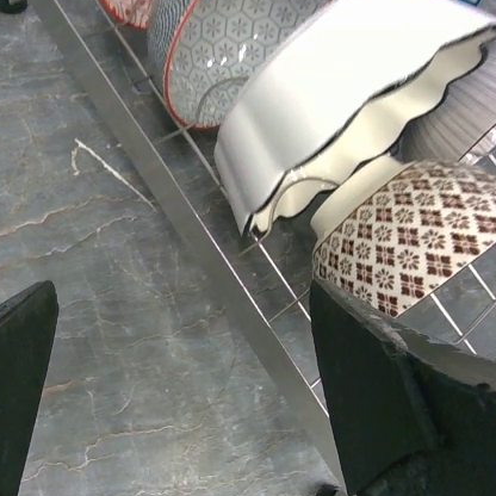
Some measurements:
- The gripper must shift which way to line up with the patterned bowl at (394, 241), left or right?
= right
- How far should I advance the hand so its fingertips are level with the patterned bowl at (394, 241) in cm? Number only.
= 3.8
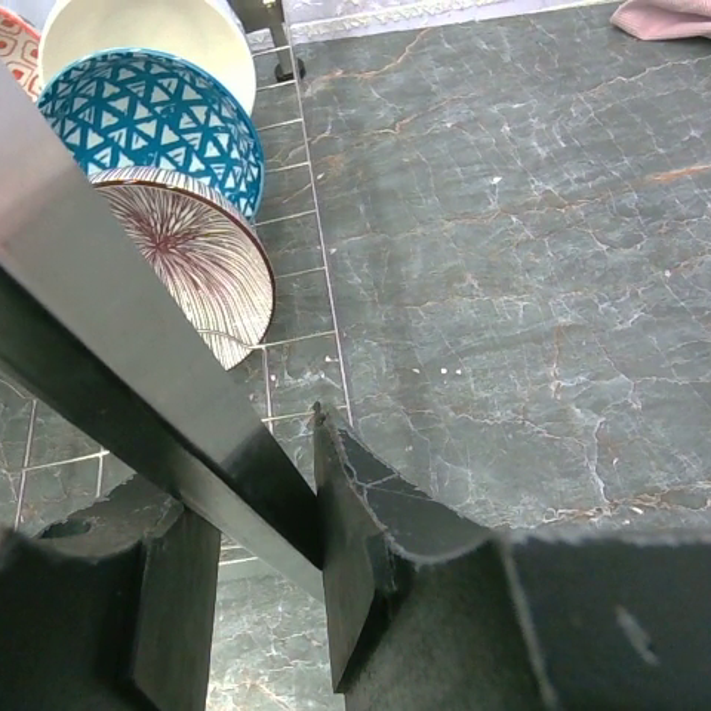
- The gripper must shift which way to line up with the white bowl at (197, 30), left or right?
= left
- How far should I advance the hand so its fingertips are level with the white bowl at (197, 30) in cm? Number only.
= 26.9
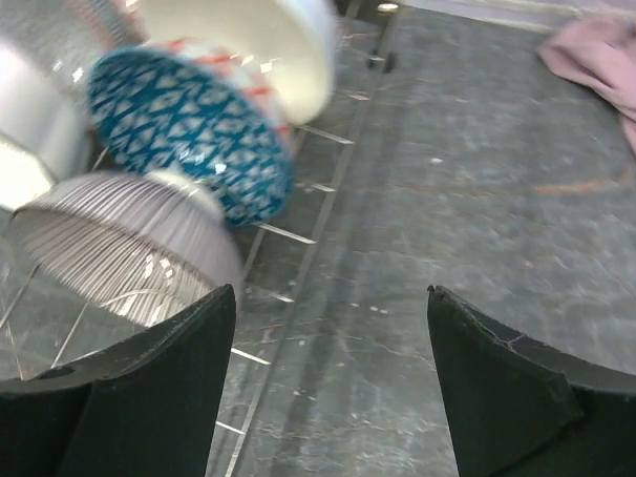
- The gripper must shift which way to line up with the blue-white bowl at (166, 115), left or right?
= left
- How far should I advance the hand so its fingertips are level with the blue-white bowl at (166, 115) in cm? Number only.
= 14.3
